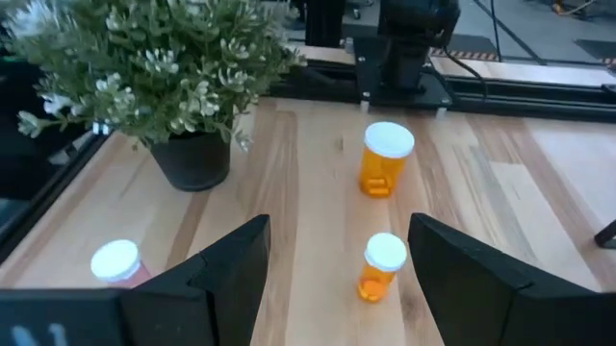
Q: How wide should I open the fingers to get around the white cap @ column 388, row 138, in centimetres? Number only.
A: 4.5
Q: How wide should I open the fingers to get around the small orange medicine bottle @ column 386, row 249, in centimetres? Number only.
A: 2.2
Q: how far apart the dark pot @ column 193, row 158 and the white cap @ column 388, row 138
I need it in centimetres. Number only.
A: 17.7
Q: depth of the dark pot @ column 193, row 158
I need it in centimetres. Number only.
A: 27.6
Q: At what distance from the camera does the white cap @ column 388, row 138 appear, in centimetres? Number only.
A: 28.8
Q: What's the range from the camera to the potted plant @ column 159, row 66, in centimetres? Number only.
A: 18.7
